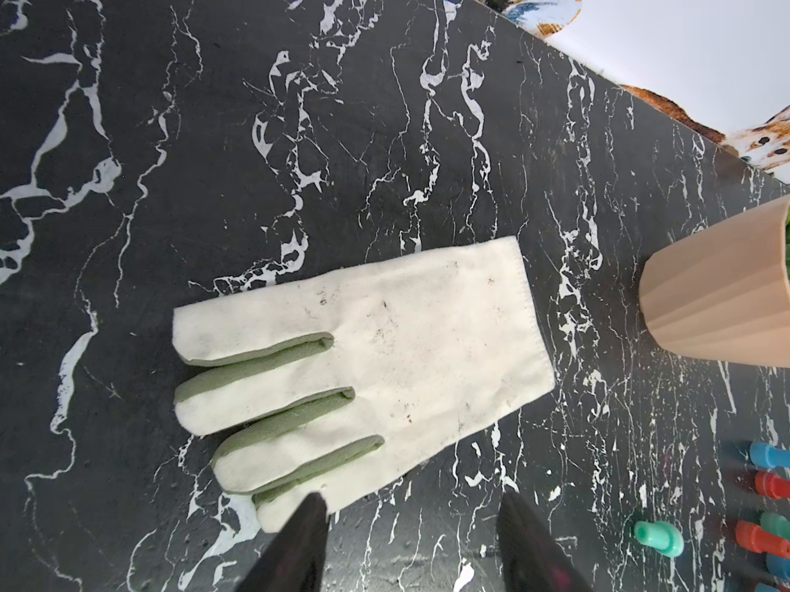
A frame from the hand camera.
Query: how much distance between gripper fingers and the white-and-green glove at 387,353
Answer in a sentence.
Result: The straight-line distance between the gripper tips and the white-and-green glove at 387,353 is 14.9cm.
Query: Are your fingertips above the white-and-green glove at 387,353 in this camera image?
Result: No.
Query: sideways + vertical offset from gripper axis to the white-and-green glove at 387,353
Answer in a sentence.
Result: To center the white-and-green glove at 387,353 on the tool axis, the gripper moves 2.0cm to the left and 4.5cm down.
